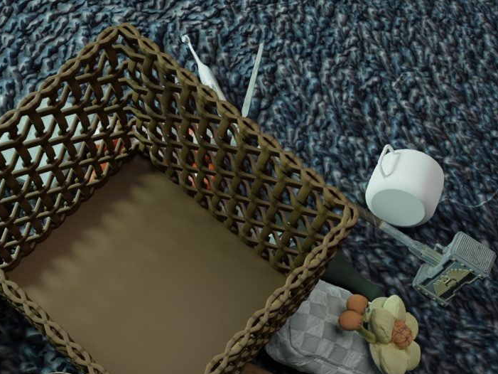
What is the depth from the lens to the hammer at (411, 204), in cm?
84.5
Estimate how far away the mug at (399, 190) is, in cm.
87.7
